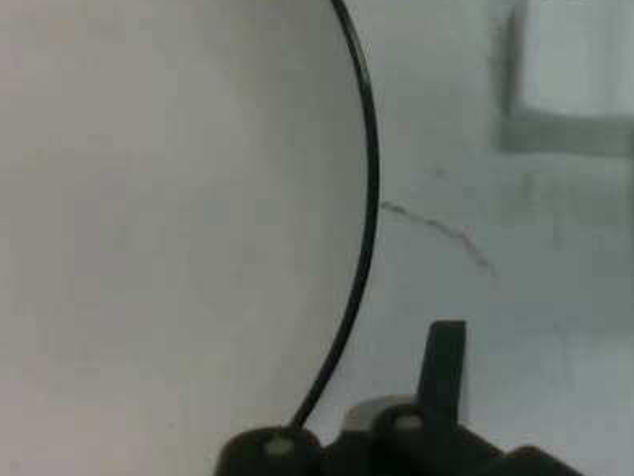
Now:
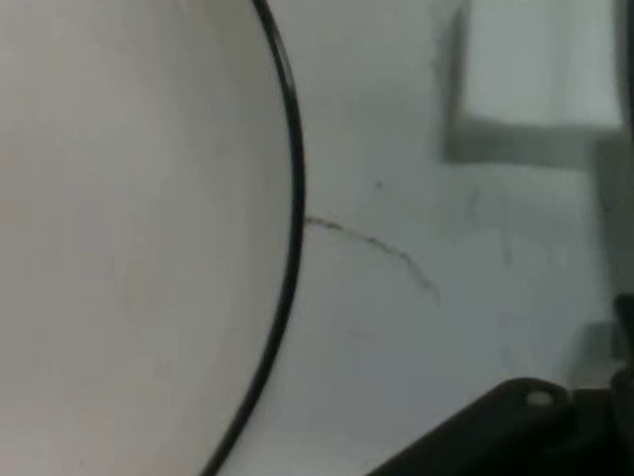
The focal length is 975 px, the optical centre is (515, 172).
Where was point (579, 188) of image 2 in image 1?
[626, 175]
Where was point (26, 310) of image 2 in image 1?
[121, 286]
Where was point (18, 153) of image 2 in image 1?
[113, 142]
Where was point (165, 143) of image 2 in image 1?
[246, 134]
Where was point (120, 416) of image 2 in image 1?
[207, 383]
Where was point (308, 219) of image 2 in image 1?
[375, 204]
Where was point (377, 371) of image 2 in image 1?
hidden
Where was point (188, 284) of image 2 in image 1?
[268, 262]
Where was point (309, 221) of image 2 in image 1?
[377, 205]
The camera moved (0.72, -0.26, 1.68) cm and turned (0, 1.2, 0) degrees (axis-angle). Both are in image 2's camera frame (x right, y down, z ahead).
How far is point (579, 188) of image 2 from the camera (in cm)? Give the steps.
Same point in image 1: (626, 175)
Lens distortion: small
Without the rotation = (626, 175) rotated by (0, -1.2, 0) degrees = (605, 175)
Disparity in x = 605 - 579 = 26 px
Pixels from centre = 605 - 515 = 90 px
Depth = (focal length * move right - pixels from centre * move ahead) / disparity = (975 * 0.72 - 90 * 1.68) / 26 = (702 - 151.2) / 26 = 550.8 / 26 = 21.2 cm
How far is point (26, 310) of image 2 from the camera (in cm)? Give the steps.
Same point in image 1: (121, 286)
Lens distortion: too large to triangulate
Depth by eye: about 20.0 cm
